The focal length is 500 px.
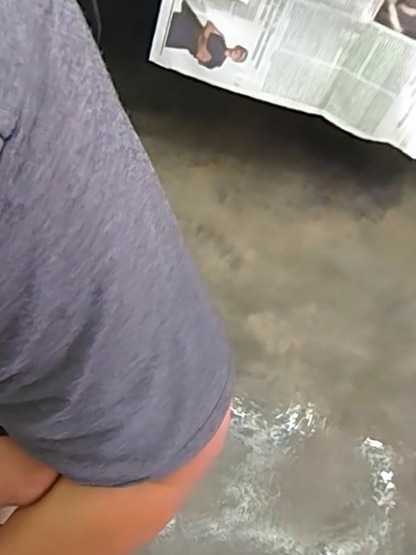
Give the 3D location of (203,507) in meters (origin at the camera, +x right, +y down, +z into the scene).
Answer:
(-0.006, 0.326, 0.661)

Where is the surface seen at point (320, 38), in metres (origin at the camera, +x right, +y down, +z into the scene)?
(0.140, -0.311, 0.812)

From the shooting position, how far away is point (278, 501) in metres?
0.696

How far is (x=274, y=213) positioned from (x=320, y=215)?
0.083 meters

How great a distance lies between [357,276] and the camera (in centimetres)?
95.6

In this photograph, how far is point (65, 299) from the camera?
0.475ft

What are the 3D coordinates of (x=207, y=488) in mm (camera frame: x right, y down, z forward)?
(-2, 305, 681)

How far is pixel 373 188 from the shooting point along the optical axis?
3.488 ft

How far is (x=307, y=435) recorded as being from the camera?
767 mm

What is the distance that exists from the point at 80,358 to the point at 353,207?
36.69 inches

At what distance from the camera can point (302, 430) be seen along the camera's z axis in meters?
0.771

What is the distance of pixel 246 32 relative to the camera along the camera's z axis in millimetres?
803

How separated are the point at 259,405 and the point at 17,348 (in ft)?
2.230

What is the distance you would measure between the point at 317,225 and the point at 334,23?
31.9 cm

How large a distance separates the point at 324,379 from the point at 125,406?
676 millimetres

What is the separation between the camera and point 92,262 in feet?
0.483

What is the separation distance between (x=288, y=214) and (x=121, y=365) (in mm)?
854

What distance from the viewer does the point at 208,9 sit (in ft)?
2.581
